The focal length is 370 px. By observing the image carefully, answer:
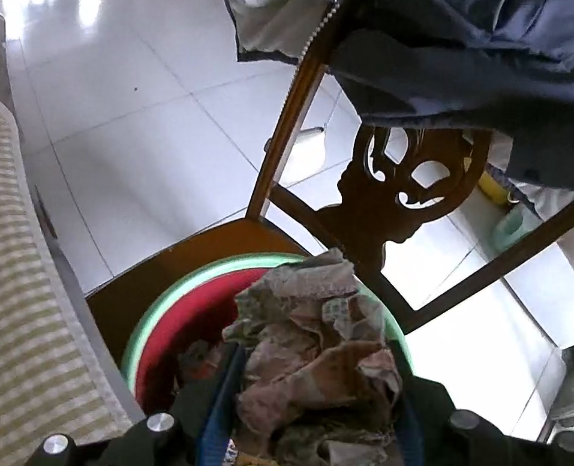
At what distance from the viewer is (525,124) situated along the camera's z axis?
0.29 meters

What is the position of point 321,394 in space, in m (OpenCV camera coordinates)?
(0.009, 0.044, 0.094)

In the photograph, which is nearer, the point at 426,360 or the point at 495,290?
the point at 426,360

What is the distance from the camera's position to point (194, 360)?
38.0 cm

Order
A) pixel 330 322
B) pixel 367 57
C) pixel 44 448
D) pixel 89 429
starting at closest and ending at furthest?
1. pixel 44 448
2. pixel 330 322
3. pixel 89 429
4. pixel 367 57

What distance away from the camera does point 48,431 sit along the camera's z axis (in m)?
0.14

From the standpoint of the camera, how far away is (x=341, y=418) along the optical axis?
0.10 m

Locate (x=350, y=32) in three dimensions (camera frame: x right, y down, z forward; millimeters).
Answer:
(70, -237, 385)

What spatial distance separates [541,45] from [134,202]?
109.8 cm

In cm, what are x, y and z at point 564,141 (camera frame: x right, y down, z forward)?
(24.1, -8.6, 25.1)

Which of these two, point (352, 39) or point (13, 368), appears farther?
point (352, 39)

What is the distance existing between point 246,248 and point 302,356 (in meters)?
0.51

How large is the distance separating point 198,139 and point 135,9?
1.19 m

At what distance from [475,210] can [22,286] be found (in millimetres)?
1656

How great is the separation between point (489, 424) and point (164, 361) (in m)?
0.34

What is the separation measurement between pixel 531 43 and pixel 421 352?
39.79 inches

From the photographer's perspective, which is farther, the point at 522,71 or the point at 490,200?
the point at 490,200

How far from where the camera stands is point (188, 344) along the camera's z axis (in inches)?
15.18

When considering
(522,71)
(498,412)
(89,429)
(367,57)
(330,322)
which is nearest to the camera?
(330,322)

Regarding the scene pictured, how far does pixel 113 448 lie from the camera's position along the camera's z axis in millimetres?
70

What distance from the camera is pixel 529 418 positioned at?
3.343 ft

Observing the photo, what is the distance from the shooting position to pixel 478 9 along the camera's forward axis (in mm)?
255

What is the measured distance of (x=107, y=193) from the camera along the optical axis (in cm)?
107.6
